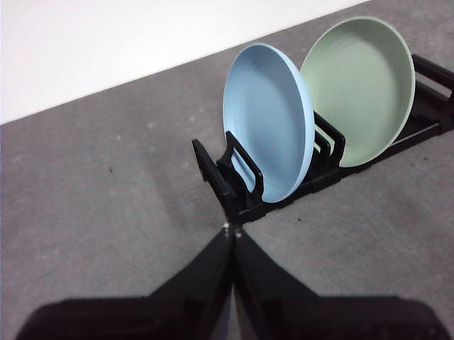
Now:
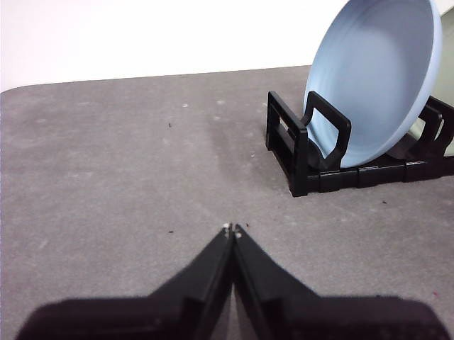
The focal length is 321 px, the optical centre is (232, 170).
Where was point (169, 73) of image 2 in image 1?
[90, 92]
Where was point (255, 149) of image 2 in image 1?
[193, 183]
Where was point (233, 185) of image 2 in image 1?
[182, 231]
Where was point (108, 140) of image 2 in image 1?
[59, 205]
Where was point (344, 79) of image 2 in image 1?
[252, 112]
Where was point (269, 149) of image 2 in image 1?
[205, 180]
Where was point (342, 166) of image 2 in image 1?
[264, 200]
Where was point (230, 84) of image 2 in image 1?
[154, 96]
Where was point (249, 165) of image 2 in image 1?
[191, 204]
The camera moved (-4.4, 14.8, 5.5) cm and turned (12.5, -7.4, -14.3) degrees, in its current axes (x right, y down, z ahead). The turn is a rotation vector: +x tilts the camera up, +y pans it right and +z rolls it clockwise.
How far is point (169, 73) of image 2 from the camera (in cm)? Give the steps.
In image 1: (90, 92)
Lens distortion: small
Without the rotation = (90, 92) rotated by (-12.5, 7.4, 14.3) degrees = (154, 140)
Parallax in y = 140 − 73 = 67 px
Pixels from centre = 140 − 170 = -30 px
Depth = (focal length × move down − pixels from centre × move ahead) ÷ parallax = (321 × 14.8 − (-30) × 5.5) ÷ 67 = (4750.8 − (-165)) ÷ 67 = 4915.8 ÷ 67 = 73.4 cm
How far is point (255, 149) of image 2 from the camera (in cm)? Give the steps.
In image 1: (193, 183)
Lens distortion: small
Without the rotation = (193, 183) rotated by (-12.5, 7.4, 14.3) degrees = (223, 249)
Parallax in y = 249 − 149 = 100 px
Pixels from centre = 249 − 170 = 79 px
Depth = (focal length × move down − pixels from centre × move ahead) ÷ parallax = (321 × 14.8 − 79 × 5.5) ÷ 100 = (4750.8 − 434.5) ÷ 100 = 4316.3 ÷ 100 = 43.2 cm
